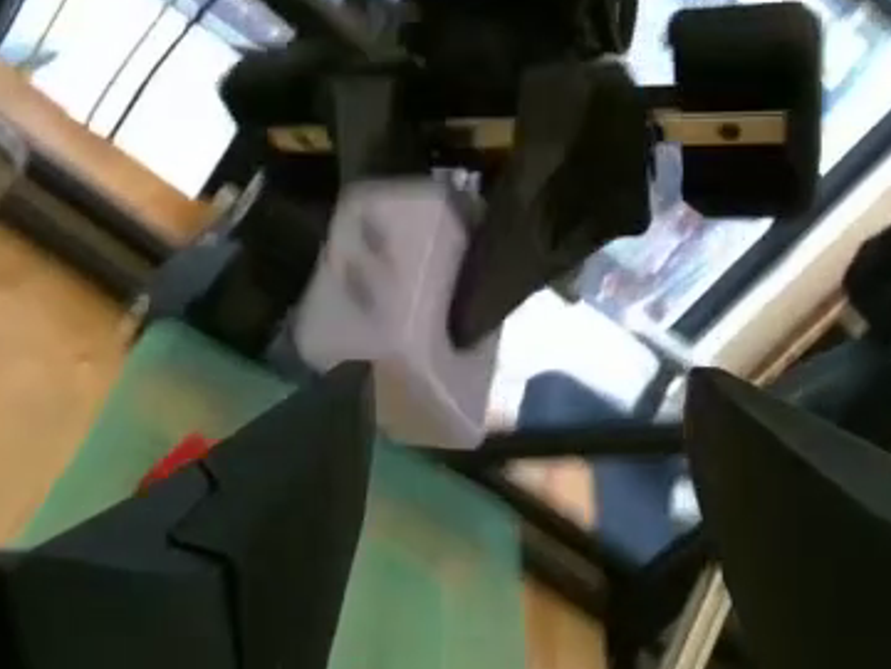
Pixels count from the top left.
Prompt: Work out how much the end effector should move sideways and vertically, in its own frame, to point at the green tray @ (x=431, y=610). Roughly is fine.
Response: Move the gripper 2 centimeters to the left and 32 centimeters down.

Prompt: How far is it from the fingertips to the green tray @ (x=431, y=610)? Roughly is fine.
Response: I'd put it at 44 centimeters.

